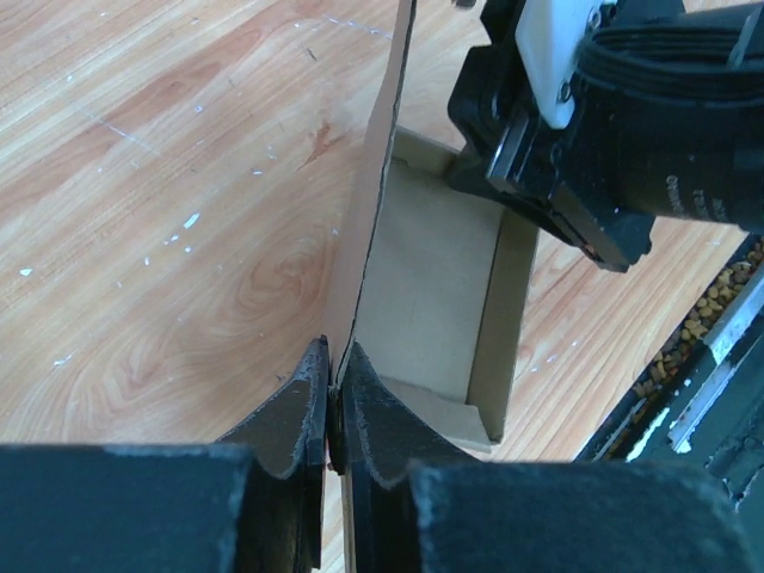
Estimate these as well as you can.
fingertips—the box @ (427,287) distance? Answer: 11.3 centimeters
